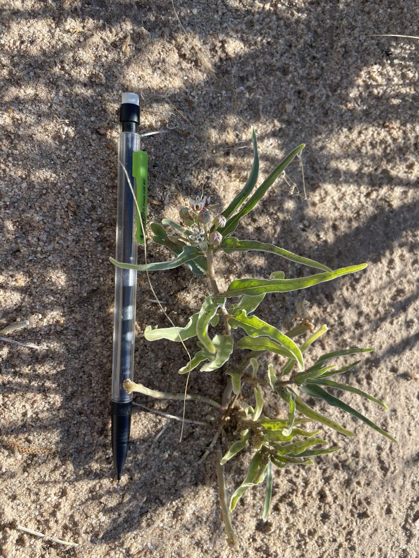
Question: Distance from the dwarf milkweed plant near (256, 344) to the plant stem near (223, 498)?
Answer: Around 2.9 inches

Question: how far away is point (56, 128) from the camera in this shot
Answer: Around 9.6 inches

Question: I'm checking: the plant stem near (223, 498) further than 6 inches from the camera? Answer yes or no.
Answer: Yes

